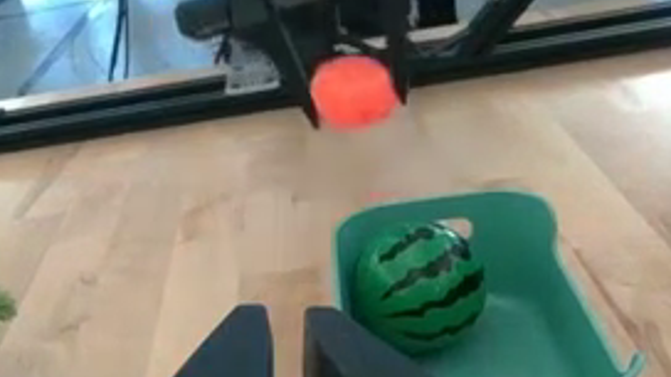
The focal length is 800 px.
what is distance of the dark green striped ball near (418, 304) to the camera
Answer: 34.1 cm.
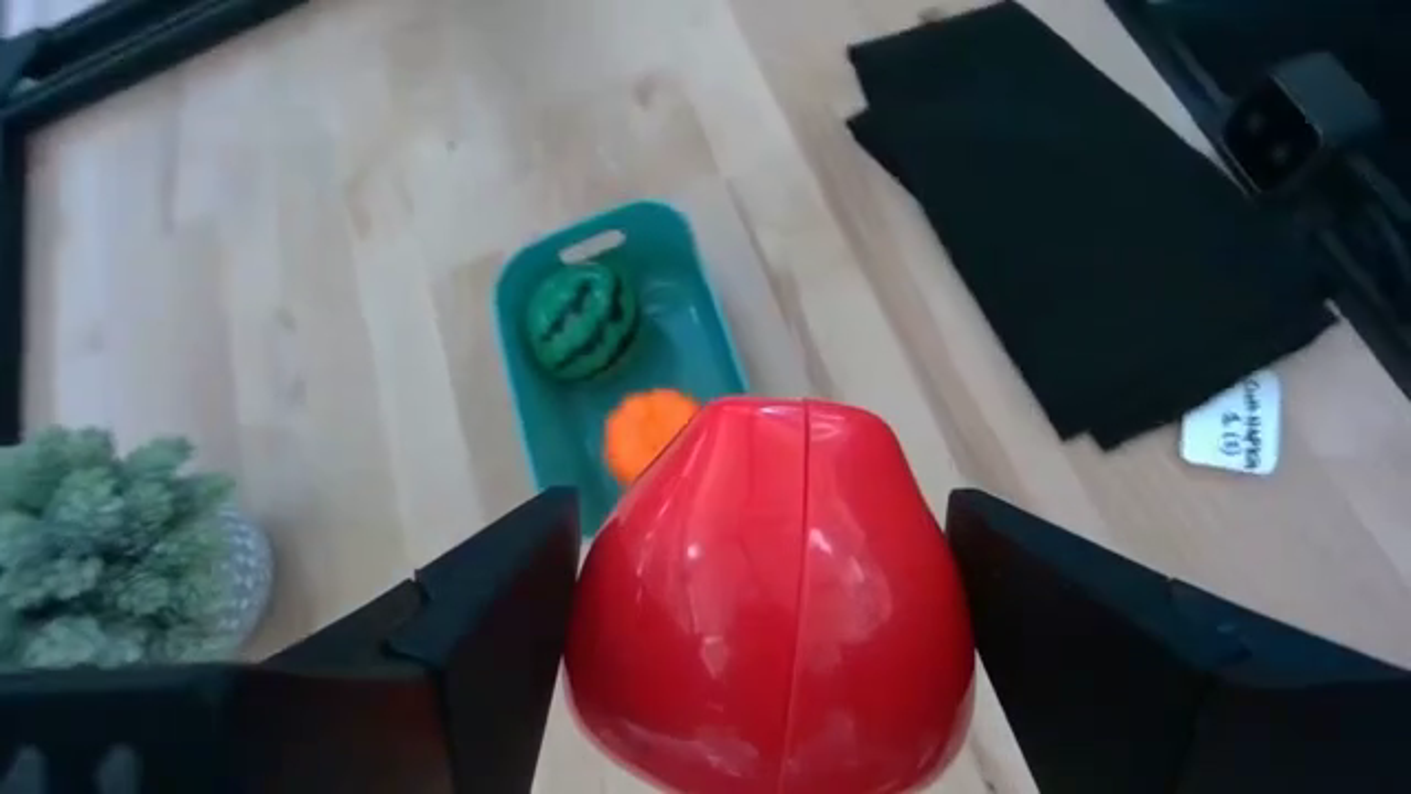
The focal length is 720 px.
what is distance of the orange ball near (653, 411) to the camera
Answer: 32.6 cm.
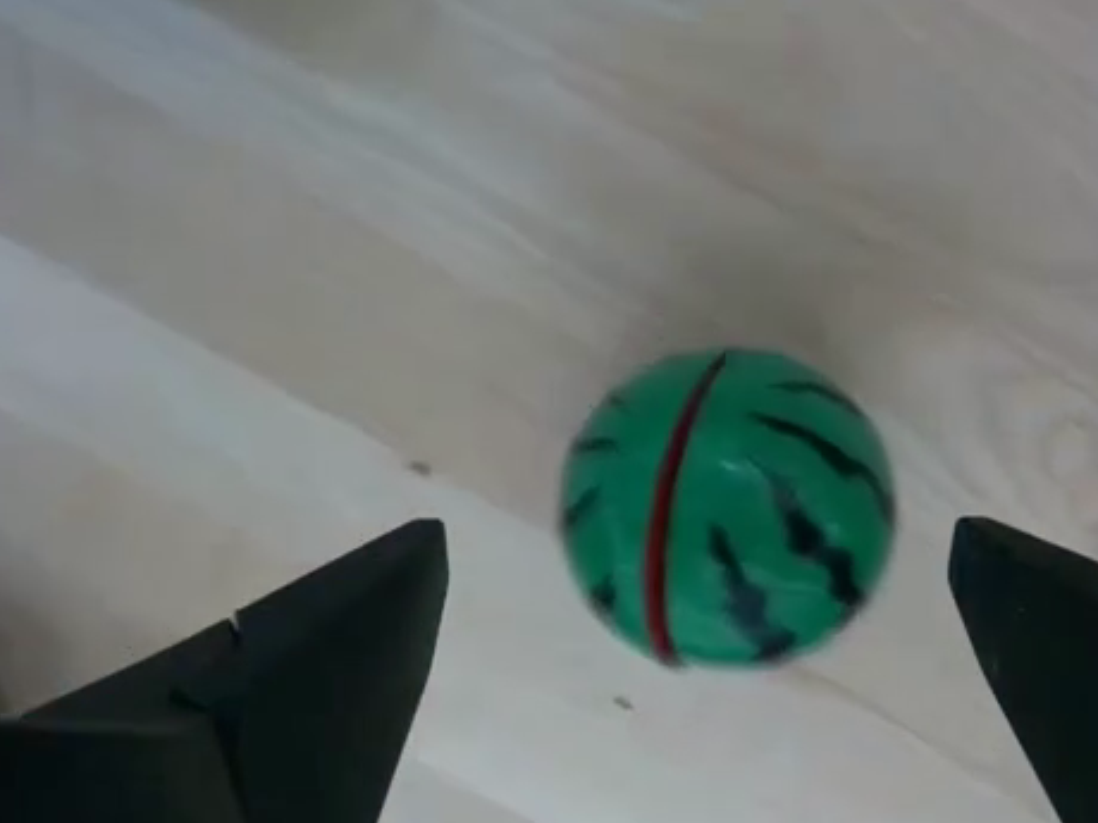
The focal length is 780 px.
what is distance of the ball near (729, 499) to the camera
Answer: 12.1 cm.
